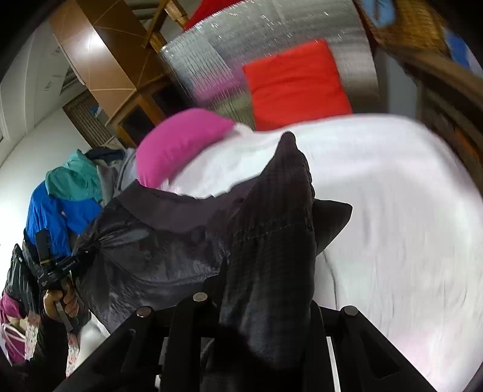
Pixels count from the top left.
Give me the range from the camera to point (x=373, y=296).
That's 195 mm.
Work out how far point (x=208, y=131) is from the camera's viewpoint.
It's about 532 mm away.
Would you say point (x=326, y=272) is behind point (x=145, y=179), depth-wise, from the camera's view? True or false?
false
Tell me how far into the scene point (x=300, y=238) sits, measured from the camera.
The depth is 77 mm.
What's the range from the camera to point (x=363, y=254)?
241 mm, roughly.
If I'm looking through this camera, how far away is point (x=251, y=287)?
72 mm, roughly.
